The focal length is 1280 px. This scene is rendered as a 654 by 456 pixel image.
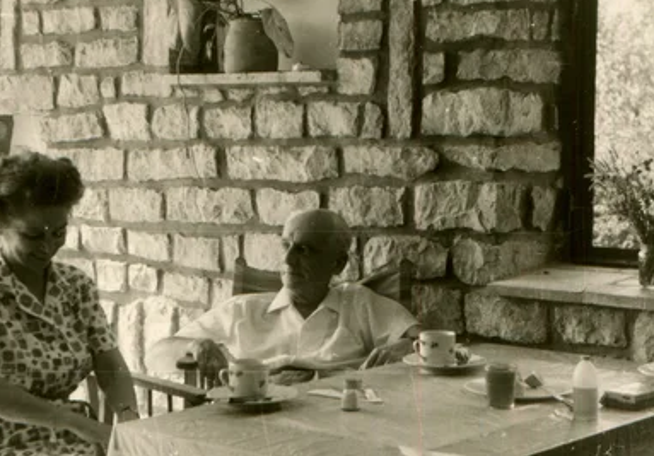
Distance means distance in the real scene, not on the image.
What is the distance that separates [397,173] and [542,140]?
0.46m

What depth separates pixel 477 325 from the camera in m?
3.93

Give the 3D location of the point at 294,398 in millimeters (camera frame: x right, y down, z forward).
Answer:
(-71, 377, 2821)

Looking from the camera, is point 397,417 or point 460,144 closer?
point 397,417

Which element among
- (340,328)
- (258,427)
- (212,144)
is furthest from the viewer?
(212,144)

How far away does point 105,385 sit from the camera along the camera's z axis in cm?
336

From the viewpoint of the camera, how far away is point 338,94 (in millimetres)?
4148

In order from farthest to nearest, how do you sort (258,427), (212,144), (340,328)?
(212,144) > (340,328) > (258,427)

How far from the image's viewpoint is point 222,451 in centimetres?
239

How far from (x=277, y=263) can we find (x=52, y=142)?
120cm

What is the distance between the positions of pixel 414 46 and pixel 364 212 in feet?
1.79

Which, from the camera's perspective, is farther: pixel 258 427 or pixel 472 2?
pixel 472 2

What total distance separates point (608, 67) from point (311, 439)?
190 cm

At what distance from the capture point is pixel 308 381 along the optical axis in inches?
130

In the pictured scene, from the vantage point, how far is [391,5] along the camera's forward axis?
3.99 metres

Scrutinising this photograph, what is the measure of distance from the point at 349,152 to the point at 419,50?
41 cm

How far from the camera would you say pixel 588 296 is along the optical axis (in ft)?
11.9

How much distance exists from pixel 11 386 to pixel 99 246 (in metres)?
1.85

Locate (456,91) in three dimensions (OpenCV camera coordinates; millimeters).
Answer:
(391, -412, 3906)

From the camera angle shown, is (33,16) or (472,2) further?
(33,16)

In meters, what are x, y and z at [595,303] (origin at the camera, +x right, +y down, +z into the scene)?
(0.75, 0.21, 3.62)

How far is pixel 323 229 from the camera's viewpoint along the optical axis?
3715 mm

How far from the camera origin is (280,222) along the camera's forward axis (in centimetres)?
435
